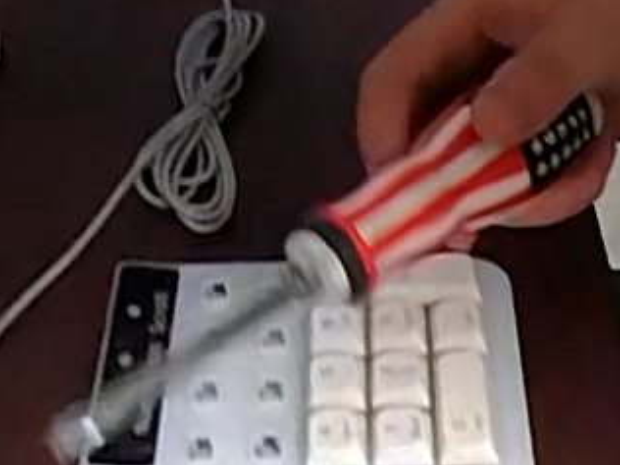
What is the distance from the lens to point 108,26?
614 millimetres

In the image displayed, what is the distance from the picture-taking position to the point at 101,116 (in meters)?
0.459

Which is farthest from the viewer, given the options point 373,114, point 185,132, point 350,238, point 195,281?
point 185,132

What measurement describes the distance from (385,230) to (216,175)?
0.144 meters

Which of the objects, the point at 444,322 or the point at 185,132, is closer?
the point at 444,322

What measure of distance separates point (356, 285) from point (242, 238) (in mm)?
127

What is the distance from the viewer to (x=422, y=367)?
326 millimetres

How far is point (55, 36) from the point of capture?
619mm

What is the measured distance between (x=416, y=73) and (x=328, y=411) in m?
0.100

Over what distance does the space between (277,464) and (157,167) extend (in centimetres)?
12.6

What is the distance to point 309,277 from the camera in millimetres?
266

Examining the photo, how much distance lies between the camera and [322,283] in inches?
10.50

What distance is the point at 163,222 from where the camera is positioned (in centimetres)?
38.6

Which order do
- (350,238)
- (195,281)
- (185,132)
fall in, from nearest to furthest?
(350,238)
(195,281)
(185,132)

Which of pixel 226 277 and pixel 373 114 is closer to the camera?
pixel 373 114

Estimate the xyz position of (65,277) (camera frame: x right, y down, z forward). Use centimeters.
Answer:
(-7.8, 1.4, 37.3)

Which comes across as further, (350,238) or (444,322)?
(444,322)

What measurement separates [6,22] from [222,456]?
359 millimetres

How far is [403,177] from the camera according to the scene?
280mm

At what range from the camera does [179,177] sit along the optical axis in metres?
0.398

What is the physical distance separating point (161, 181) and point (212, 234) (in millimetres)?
27

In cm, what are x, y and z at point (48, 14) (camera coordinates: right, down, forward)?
(-13.6, -11.5, 59.9)

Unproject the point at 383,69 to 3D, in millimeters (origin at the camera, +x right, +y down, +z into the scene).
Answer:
(21, -47, 317)
